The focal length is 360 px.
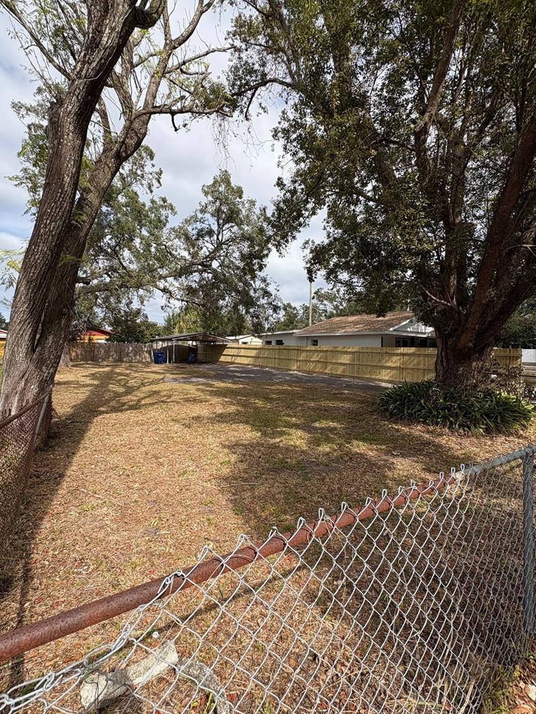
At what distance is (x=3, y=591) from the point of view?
7.76 ft

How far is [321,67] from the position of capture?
6.62 meters

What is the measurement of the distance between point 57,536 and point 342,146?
6496mm

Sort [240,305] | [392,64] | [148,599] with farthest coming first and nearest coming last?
[240,305] → [392,64] → [148,599]

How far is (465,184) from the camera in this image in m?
7.47

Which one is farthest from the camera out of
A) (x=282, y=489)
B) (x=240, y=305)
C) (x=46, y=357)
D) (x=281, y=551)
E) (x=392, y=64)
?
(x=240, y=305)

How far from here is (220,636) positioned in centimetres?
210

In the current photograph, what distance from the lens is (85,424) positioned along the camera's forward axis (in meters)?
6.56

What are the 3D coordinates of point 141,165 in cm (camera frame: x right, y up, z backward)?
(-501, 757, -1406)

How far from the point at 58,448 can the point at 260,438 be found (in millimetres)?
3029

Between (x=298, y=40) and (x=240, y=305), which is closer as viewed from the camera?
(x=298, y=40)

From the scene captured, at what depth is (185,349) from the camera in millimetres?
28584

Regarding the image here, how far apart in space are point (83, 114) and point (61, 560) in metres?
4.86

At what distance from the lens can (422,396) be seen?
7573mm

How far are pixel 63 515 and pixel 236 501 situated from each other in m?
1.62

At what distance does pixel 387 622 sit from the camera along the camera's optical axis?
2.24m

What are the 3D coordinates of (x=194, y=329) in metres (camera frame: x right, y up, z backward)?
(-5.93, 2.20, -28.92)

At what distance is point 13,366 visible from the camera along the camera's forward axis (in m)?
4.61

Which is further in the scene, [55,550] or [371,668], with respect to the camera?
[55,550]

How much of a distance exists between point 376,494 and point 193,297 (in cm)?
1500

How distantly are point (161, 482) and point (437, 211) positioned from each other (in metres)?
6.44

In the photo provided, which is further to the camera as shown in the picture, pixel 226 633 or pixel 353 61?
pixel 353 61

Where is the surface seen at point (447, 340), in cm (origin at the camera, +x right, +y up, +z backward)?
(396, 37, -799)
